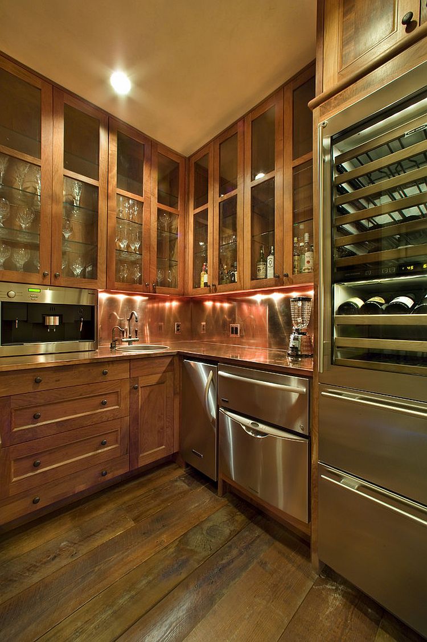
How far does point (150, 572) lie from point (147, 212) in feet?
7.70

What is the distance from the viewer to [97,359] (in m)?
1.64

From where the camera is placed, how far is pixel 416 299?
1.02 meters

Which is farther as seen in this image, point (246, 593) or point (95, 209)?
point (95, 209)

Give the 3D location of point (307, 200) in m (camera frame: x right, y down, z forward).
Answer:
(0.61, -0.78, 1.73)

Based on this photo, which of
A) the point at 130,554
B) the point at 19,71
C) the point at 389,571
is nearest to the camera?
the point at 389,571

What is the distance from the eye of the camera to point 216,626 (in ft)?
3.32

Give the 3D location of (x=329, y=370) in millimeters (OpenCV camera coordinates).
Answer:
(508, 218, 1167)

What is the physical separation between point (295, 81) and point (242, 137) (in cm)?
47

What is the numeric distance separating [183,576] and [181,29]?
2726 millimetres

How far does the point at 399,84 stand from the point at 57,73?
77.8 inches

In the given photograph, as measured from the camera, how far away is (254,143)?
201cm

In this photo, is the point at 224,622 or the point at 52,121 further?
the point at 52,121

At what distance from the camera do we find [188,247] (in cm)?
257

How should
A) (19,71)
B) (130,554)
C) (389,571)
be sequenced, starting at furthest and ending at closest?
(19,71) > (130,554) > (389,571)

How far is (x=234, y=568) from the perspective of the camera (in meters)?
1.25

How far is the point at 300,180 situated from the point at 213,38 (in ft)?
2.95

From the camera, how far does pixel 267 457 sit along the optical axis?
1.41 metres

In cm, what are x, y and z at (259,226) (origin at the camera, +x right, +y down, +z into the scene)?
(34, -70, 198)

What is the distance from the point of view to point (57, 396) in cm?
151

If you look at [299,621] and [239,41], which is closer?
[299,621]

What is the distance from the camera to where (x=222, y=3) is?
4.28ft

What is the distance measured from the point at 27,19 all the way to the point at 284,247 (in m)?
1.84
